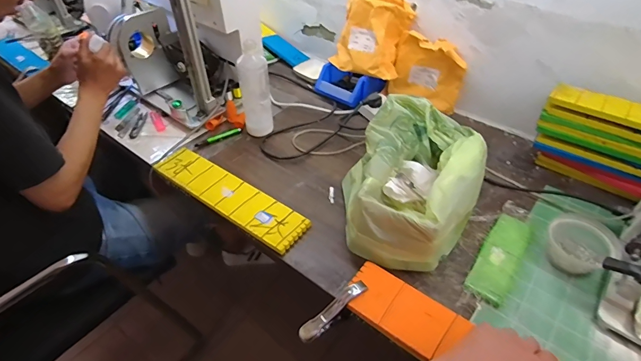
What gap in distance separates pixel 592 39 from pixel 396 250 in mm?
540

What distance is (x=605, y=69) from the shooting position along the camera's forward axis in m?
0.68

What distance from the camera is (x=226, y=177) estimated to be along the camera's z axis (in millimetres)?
724

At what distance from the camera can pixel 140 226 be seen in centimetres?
80.8

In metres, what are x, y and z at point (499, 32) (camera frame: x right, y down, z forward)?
(0.372, -0.308, 0.752)

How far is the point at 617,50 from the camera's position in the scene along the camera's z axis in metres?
0.65

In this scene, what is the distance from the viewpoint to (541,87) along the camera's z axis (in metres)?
0.77

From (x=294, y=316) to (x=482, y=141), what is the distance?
0.85 metres

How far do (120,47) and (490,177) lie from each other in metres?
0.85

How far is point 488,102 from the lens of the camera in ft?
2.84

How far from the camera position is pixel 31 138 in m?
0.63

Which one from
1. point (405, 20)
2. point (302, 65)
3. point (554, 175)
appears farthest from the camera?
point (302, 65)

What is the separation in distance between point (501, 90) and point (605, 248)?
41.0cm

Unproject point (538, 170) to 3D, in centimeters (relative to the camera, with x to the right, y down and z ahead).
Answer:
(46.0, -2.1, 76.1)

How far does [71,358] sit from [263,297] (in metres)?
0.59

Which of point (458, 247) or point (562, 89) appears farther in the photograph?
point (562, 89)

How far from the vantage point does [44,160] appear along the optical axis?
2.117ft

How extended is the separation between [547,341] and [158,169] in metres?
0.73

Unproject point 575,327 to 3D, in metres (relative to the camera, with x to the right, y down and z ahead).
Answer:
(0.363, 0.210, 0.514)

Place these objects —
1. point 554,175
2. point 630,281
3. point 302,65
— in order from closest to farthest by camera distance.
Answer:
point 630,281 < point 554,175 < point 302,65

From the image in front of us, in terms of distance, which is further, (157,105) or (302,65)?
(302,65)

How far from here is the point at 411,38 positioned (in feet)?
2.71

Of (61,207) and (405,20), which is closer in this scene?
(61,207)
